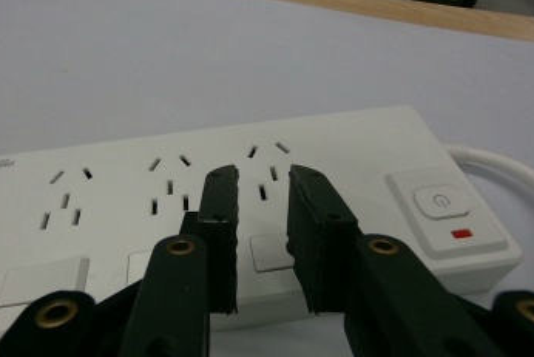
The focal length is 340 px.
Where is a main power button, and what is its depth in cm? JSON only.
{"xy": [442, 204], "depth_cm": 12.2}
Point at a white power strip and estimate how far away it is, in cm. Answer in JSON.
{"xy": [65, 214], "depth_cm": 13.4}
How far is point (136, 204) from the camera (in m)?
0.134
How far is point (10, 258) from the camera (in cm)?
12.2
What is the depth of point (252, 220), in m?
0.126
